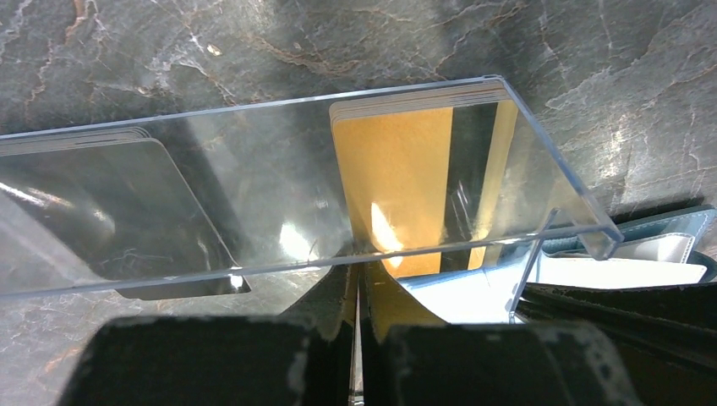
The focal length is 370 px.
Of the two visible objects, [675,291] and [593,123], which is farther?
[593,123]

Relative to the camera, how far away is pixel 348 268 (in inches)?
4.40

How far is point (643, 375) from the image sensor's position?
0.09 meters

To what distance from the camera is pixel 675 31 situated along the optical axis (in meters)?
0.10

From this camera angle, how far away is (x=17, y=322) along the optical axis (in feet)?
0.67

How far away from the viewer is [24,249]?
0.15 metres

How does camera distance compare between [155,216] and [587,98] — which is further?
[155,216]

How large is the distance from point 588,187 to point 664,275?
5.9 cm

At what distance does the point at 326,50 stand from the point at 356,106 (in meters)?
0.02

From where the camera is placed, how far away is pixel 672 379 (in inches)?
3.25

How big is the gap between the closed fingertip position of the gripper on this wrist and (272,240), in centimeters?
3.8

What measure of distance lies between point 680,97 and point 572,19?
55 millimetres

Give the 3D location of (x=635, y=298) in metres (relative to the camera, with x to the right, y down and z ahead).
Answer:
(0.075, 0.026, 0.100)

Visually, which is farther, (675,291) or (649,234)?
(649,234)

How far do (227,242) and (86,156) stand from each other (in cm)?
5.8

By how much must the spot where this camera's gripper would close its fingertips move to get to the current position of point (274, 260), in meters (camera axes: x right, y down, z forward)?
(-0.038, 0.006, 0.014)

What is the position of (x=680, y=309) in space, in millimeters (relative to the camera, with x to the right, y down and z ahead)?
(77, 26, 89)

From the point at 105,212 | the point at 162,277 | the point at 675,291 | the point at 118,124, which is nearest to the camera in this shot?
the point at 675,291

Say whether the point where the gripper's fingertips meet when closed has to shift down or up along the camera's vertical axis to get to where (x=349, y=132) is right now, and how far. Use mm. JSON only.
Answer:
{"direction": "up", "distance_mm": 42}

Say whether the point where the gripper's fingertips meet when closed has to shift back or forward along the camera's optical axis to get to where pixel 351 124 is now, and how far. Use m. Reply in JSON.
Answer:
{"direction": "back", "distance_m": 0.031}

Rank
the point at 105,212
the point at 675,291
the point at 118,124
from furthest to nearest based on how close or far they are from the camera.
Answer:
1. the point at 105,212
2. the point at 118,124
3. the point at 675,291

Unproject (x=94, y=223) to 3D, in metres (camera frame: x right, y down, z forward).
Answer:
(-0.105, 0.007, 0.140)

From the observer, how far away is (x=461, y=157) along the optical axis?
0.12 metres

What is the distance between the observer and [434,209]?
0.14 meters

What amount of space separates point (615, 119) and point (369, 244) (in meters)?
0.10

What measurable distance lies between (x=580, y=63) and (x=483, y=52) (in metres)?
0.03

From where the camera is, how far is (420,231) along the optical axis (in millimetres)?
142
